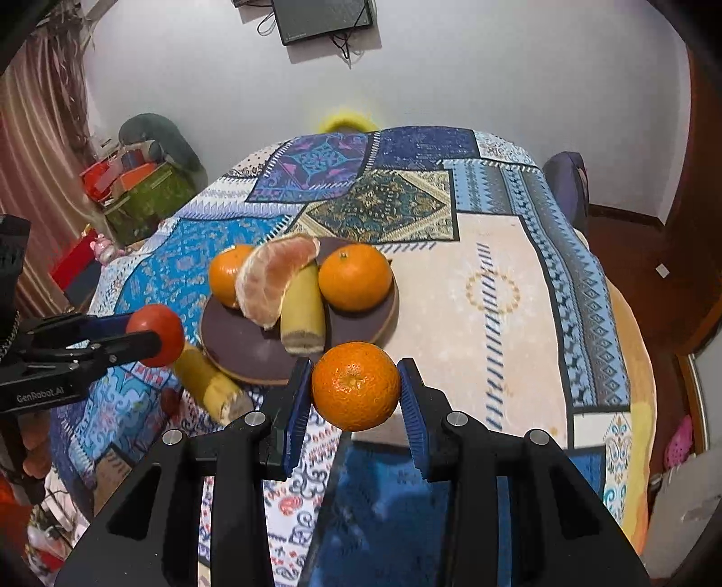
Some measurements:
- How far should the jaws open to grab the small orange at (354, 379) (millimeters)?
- About 34mm.
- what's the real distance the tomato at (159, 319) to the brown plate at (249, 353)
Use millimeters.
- I'd say 93mm.
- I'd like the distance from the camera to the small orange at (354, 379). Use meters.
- Depth: 0.100m.
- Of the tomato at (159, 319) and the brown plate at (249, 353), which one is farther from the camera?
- The brown plate is deeper.
